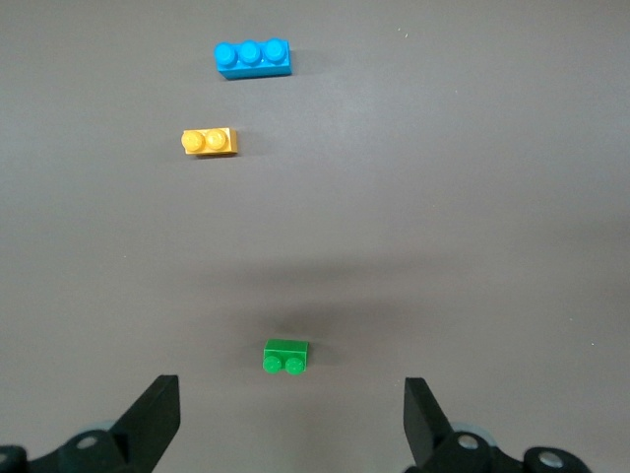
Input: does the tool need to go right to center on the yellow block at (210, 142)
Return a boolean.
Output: False
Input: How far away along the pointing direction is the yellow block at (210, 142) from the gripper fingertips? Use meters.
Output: Looks like 0.349 m.
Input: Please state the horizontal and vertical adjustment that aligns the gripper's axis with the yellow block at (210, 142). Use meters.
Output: The gripper should go 0.132 m to the left and 0.161 m up.
